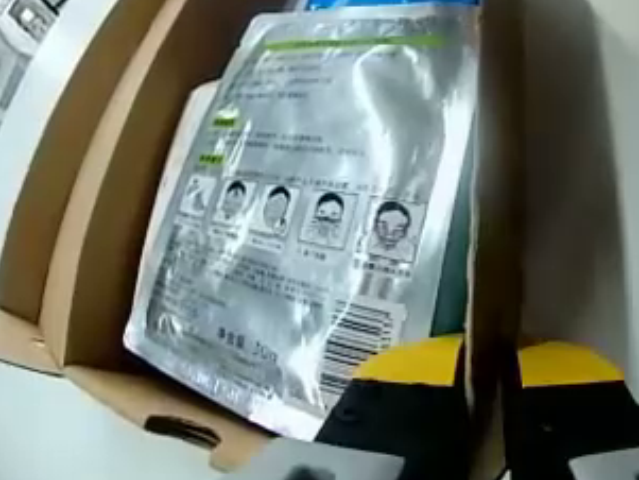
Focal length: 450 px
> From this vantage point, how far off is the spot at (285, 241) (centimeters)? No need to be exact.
15
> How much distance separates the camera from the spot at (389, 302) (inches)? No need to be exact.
5
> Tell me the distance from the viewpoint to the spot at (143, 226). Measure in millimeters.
192
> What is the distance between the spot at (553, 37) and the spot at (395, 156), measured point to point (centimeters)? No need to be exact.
13
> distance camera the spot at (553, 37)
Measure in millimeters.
186
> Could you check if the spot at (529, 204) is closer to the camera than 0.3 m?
Yep
